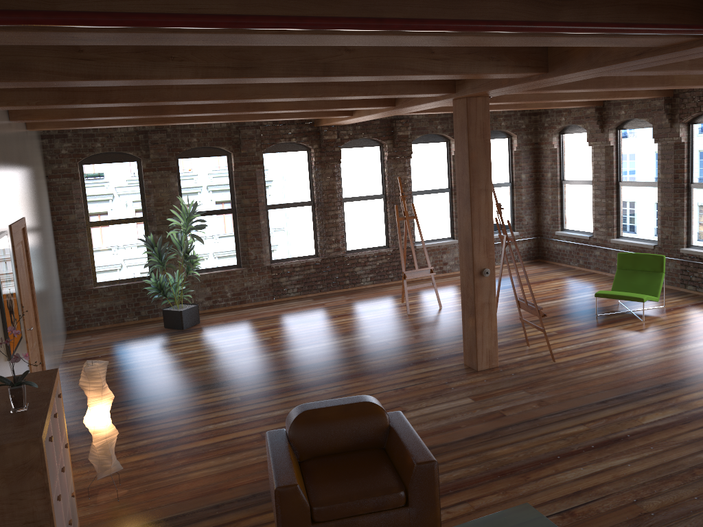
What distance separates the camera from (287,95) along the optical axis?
581cm

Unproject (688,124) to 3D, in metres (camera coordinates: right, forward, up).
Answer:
(5.34, 9.62, 1.75)

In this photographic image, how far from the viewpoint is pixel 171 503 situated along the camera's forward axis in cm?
466

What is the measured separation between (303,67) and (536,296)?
23.2ft

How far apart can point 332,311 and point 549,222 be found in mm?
5403

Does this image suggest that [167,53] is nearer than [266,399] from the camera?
Yes

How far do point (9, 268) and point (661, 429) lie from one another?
18.9 feet

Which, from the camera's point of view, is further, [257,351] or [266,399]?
[257,351]

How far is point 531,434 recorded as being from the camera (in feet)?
17.7

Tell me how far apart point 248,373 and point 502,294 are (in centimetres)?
497

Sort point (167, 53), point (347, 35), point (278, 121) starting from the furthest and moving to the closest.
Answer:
point (278, 121) → point (167, 53) → point (347, 35)

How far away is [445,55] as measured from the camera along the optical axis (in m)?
4.75

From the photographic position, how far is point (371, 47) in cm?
452

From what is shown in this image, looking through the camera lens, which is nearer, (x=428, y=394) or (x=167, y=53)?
(x=167, y=53)

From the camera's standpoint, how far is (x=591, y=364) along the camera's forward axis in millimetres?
6952

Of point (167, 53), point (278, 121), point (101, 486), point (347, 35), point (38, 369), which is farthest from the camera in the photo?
point (278, 121)

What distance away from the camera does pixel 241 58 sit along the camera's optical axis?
4.17 meters

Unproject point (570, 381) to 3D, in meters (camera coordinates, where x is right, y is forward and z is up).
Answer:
(2.34, 6.50, -1.56)

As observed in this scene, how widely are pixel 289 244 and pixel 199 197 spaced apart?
1.83 metres

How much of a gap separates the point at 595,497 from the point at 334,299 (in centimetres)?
686

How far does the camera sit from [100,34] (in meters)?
2.56

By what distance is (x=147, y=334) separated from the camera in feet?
30.9

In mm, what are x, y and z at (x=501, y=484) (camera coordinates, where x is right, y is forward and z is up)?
(1140, 4621, -1891)
